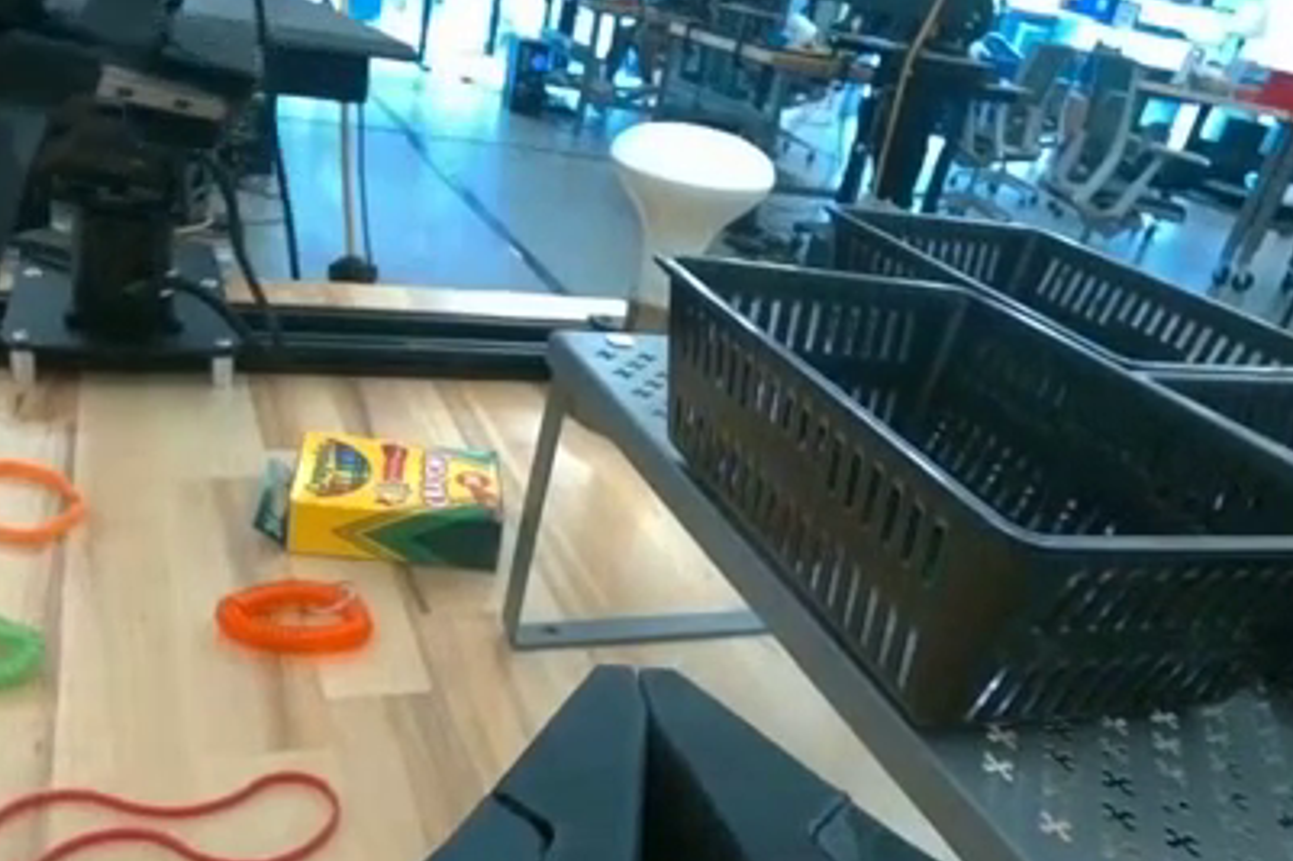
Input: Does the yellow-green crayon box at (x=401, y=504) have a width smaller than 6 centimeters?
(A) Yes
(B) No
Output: B
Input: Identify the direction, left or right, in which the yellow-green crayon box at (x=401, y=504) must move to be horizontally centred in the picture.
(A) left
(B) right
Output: B
